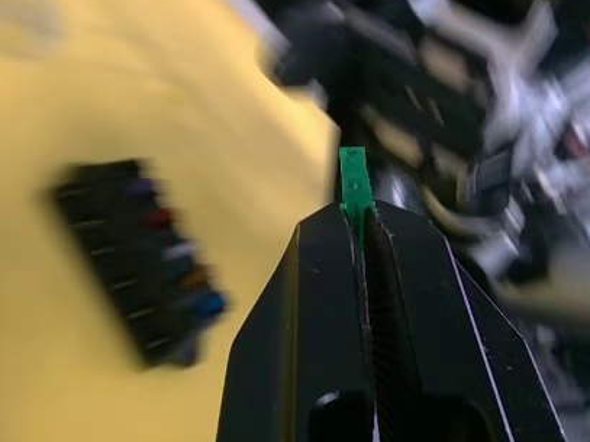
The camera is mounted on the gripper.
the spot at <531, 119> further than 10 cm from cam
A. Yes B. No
A
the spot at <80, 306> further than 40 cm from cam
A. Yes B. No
B
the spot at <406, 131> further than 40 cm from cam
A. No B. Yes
A
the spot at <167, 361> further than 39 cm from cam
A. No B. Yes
A
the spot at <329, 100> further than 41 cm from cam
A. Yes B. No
B
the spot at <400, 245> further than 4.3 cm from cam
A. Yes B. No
A
